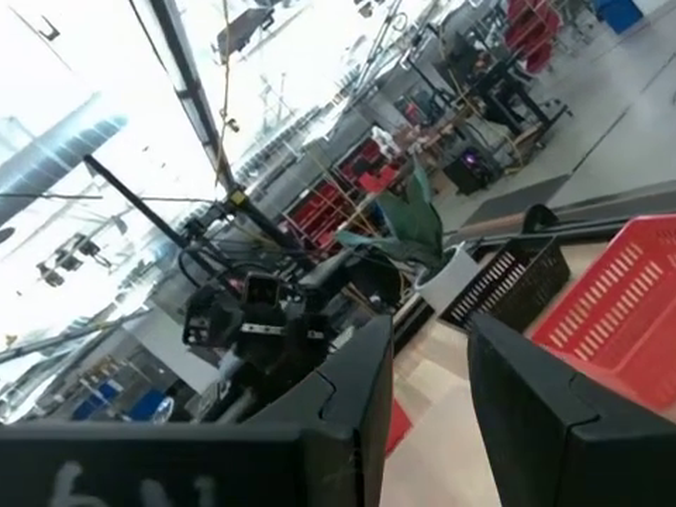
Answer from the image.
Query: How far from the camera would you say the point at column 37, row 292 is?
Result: Estimated at 140.5 in.
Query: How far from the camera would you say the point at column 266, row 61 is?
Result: Estimated at 141.8 in.
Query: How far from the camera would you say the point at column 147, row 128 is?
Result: Estimated at 147.6 in.
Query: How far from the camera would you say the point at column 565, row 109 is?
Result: Estimated at 155.3 in.
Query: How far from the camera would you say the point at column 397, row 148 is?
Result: Estimated at 146.8 in.
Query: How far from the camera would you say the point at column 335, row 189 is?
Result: Estimated at 147.3 in.
